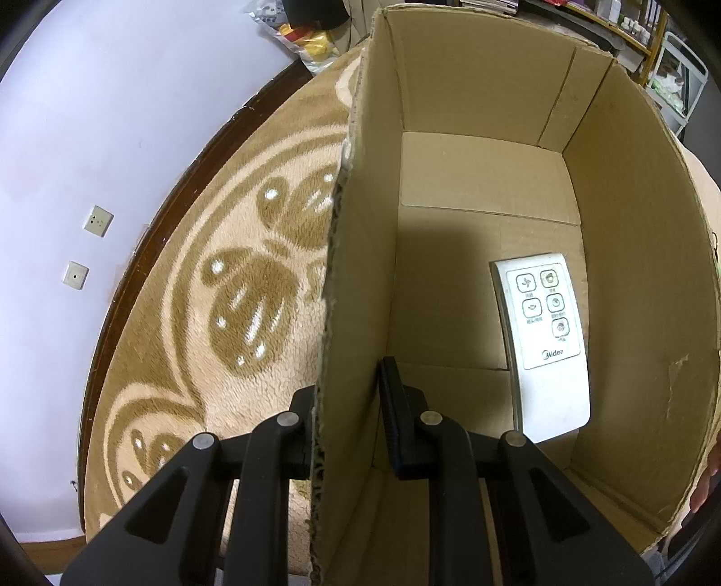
(1) Depth order question: does the white remote at column 545, row 343 come after pixel column 397, row 268 going away from the camera? Answer yes or no.
Solution: No
(2) Distance from camera: which is greater, pixel column 349, row 375 or pixel column 413, row 153?
Solution: pixel column 413, row 153
(3) I'd like the distance from the camera to pixel column 403, row 225. Report lengths in millimetres. Just the number.
Solution: 173
(4) Which one is less deep in the scene, pixel column 307, row 340 or pixel column 570, row 375?
Solution: pixel column 570, row 375
(5) In this picture, how far from the camera is pixel column 515, row 380 (millimetres)? Just the number.
Solution: 134
(6) Please estimate how far pixel column 570, row 375 lies from the white remote at column 545, row 343. Report lengths in millimetres. Just the number.
Solution: 28
(7) Give the 3D distance separating pixel column 515, row 380 and pixel column 413, row 153. Report lengths in millimetres. Just the number.
Solution: 167
